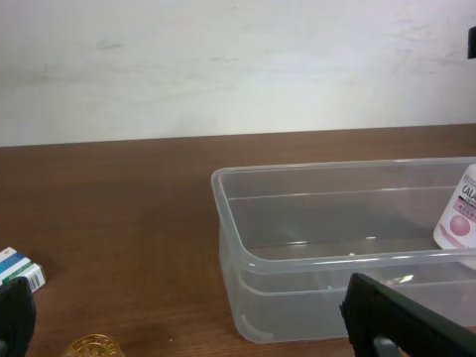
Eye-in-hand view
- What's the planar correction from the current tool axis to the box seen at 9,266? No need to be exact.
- 172 millimetres left / 134 millimetres down
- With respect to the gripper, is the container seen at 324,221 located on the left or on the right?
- Right
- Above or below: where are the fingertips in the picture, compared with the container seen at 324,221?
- Below
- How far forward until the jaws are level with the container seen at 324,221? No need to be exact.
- 221 millimetres
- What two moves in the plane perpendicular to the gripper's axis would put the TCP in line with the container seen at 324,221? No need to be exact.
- 143 millimetres right / 122 millimetres down
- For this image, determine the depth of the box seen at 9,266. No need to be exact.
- 302 millimetres
